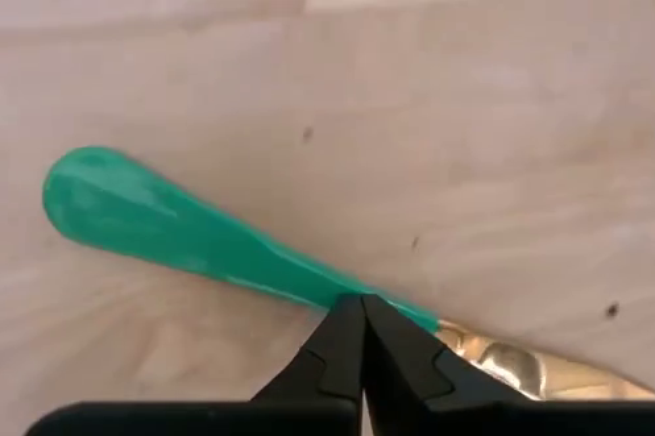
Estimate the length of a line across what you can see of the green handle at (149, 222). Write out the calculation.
True size ≈ 7.2 cm
Opposite edges: (49, 172), (317, 306)
Apparent size = √((317 − 49)² + (306 − 172)²) = 300 px
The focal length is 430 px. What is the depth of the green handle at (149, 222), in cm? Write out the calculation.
Distance from the camera = focal length × true size ÷ apparent size = 430 × 7.2 ÷ 300 = 10.3 cm
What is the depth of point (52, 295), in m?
0.10
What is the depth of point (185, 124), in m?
0.10
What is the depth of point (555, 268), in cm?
13.1
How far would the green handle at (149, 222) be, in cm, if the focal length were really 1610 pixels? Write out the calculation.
Distance from the camera = focal length × true size ÷ apparent size = 1610 × 7.2 ÷ 300 = 38.6 cm
